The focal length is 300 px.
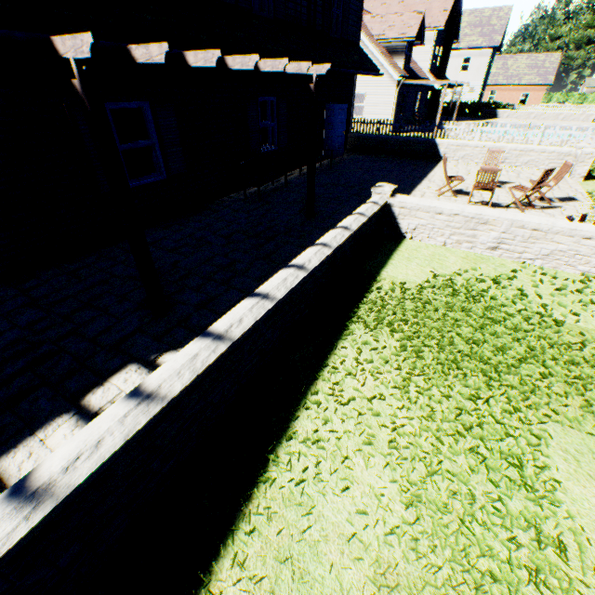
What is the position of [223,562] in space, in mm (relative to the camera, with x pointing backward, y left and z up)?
(-2410, 599, -2150)

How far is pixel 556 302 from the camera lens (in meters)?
4.86

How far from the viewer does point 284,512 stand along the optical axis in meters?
2.67

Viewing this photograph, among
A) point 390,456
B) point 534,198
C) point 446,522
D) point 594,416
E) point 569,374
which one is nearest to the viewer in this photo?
point 446,522

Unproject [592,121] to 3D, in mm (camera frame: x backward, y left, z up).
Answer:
(-29953, -29719, 17738)

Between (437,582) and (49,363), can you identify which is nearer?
(437,582)

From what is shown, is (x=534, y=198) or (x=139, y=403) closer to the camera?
(x=139, y=403)

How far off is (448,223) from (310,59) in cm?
693

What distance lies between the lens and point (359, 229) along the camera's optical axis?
5.46 metres

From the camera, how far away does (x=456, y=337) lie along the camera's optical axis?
4.18 metres

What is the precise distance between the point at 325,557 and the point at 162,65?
17.2ft

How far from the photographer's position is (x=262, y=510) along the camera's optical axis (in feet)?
8.79

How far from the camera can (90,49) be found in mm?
2625

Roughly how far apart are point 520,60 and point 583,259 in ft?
232

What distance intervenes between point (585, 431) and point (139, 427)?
172 inches

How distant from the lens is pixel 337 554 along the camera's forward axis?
244 centimetres

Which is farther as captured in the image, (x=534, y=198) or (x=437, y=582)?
(x=534, y=198)

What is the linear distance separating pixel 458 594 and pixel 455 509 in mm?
570

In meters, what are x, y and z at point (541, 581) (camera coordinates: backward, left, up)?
(-2.26, -1.85, -2.16)

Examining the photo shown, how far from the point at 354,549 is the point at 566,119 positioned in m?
44.4

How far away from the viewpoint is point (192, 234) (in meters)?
6.96

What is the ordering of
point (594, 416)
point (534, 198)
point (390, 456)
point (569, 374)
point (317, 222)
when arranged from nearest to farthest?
1. point (390, 456)
2. point (594, 416)
3. point (569, 374)
4. point (317, 222)
5. point (534, 198)

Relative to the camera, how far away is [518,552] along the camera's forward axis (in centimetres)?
242
